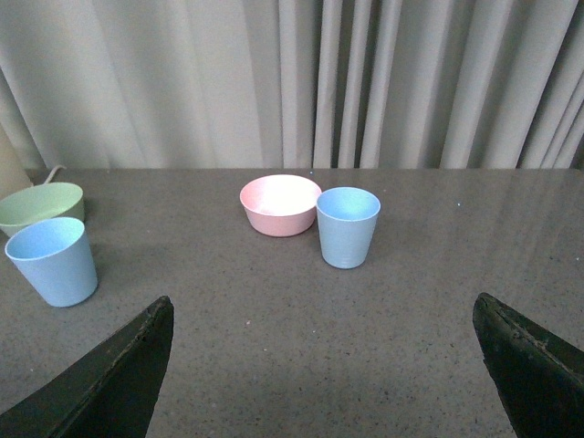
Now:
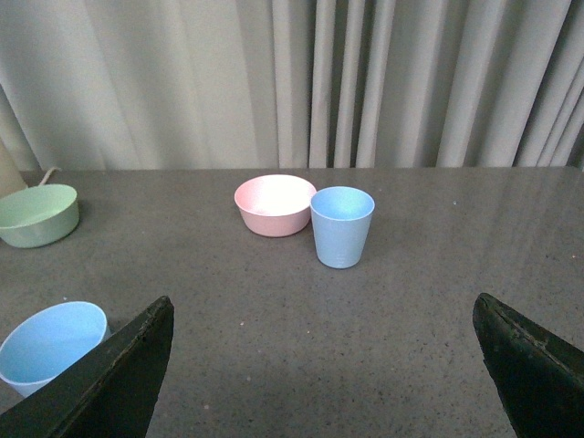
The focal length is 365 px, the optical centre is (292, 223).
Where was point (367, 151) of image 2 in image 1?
[371, 152]
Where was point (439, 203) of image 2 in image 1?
[443, 204]
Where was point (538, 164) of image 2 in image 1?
[542, 166]
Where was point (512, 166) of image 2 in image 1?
[516, 168]
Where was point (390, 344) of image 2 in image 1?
[395, 344]
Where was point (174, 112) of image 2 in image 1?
[179, 112]
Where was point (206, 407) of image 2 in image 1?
[213, 405]
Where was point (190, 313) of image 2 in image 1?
[196, 312]
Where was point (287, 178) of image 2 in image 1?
[292, 178]
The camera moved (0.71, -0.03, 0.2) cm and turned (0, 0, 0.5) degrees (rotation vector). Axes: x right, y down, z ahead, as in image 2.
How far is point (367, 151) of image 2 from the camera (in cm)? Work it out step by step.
Same point in image 1: (371, 152)
Lens distortion: small
Without the rotation = (371, 152) rotated by (0, 0, -0.5) degrees = (370, 151)
Parallax in x = 370 − 367 = 3 px, too small to triangulate
Depth by eye ≈ 68.7 cm
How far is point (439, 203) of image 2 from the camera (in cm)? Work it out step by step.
Same point in image 1: (443, 204)
Lens distortion: small
Without the rotation = (443, 204) rotated by (0, 0, -0.5) degrees = (443, 203)
Parallax in x = 443 − 439 = 4 px, too small to triangulate
Depth by eye ≈ 59.8 cm
